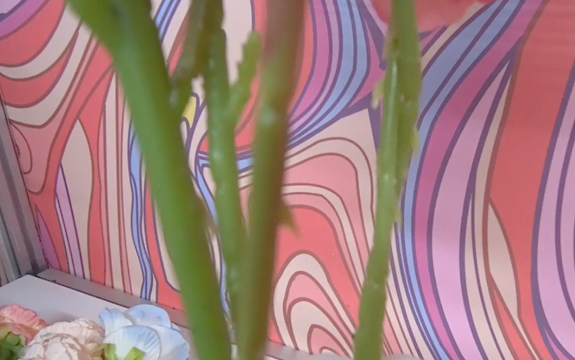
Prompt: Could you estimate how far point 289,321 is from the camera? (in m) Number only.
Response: 0.469

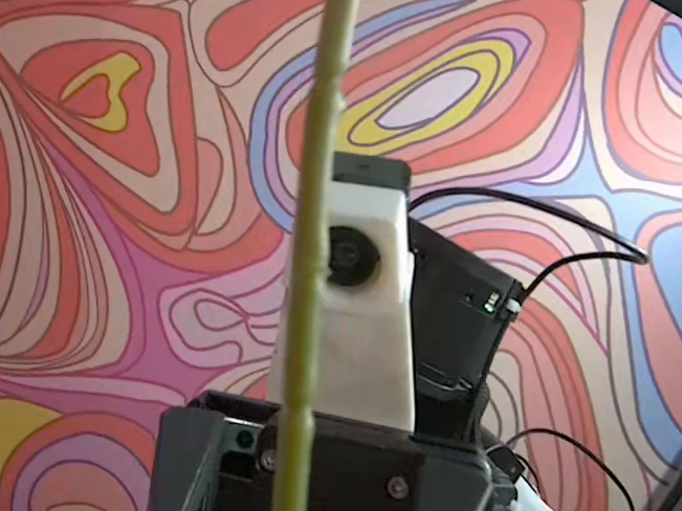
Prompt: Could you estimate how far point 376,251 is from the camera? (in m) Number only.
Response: 0.212

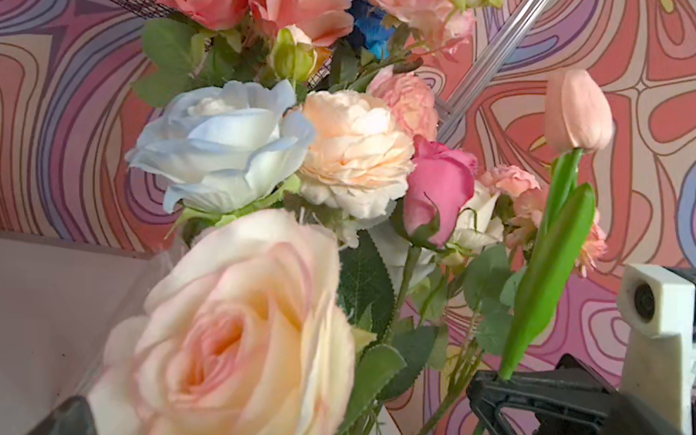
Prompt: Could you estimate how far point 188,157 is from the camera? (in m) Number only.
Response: 0.217

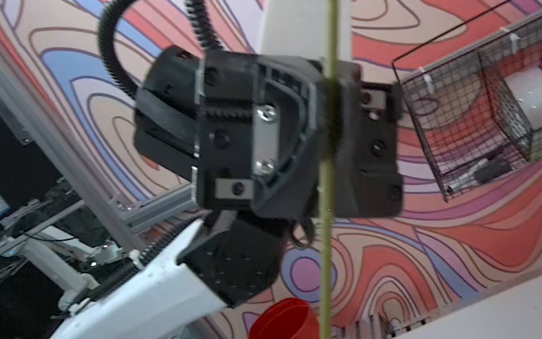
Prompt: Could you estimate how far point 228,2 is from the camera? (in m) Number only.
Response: 0.582

